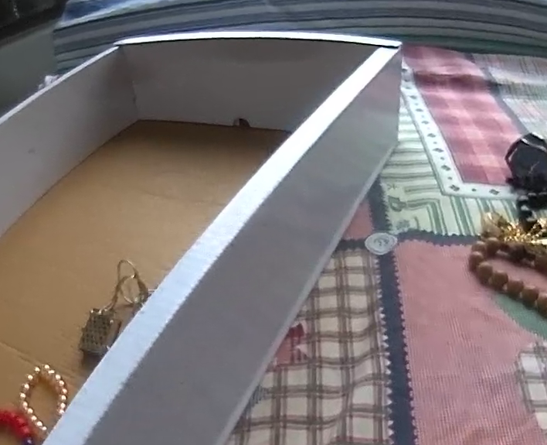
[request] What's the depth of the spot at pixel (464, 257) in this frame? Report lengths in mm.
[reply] 307 mm
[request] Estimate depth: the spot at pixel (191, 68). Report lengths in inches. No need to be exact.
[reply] 19 in
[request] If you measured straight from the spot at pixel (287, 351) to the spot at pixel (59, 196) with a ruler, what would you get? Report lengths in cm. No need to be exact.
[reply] 30 cm
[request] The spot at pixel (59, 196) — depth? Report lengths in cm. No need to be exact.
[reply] 44 cm
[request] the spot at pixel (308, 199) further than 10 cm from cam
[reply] yes
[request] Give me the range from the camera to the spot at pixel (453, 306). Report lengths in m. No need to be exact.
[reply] 0.27 m
